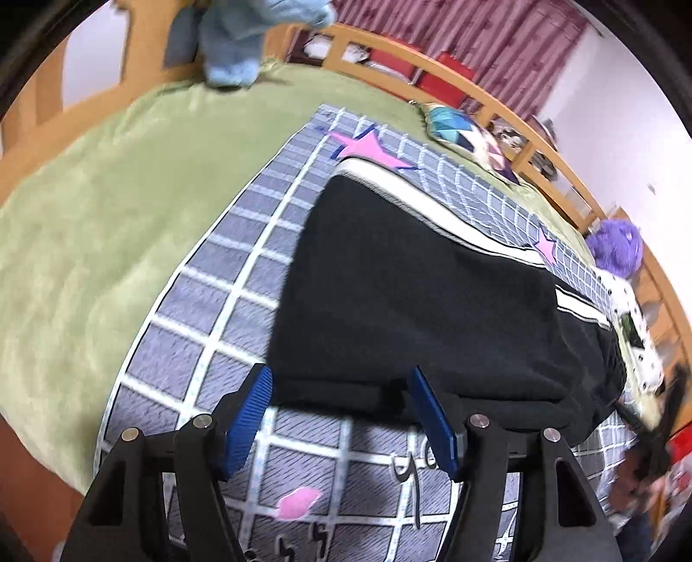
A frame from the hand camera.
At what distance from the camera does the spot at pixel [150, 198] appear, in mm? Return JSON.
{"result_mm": 179}
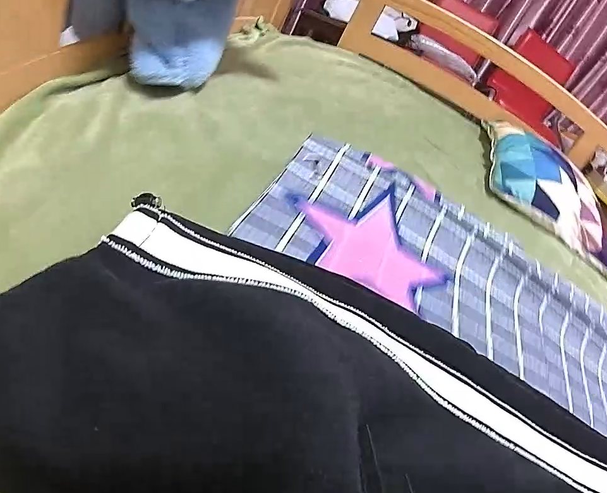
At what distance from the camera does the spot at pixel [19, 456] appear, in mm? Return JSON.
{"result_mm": 74}
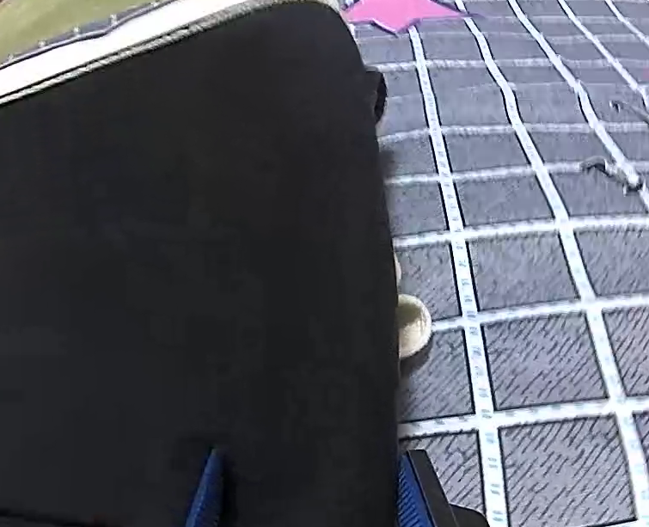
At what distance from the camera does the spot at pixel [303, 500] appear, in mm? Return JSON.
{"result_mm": 114}
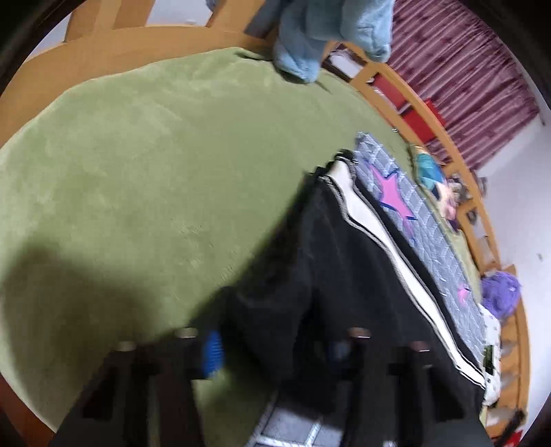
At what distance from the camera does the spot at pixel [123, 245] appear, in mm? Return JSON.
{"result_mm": 88}
